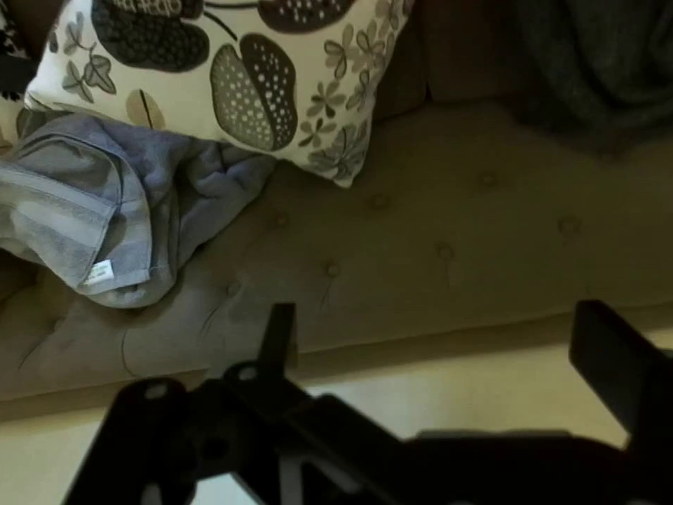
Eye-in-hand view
farther from camera: the point at (296, 97) than the point at (505, 109)? (Y/N)
N.

What's the range from the camera to the point at (503, 376)?
Around 72.1 centimetres.

Could you check which is nearer to the camera, the point at (368, 55) or the point at (137, 380)?
The point at (368, 55).

